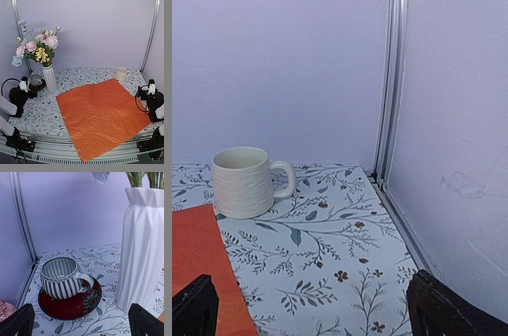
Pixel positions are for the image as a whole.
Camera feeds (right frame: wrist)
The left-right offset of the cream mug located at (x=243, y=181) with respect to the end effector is 9.3 cm left.
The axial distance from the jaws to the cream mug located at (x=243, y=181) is 22.4 cm.
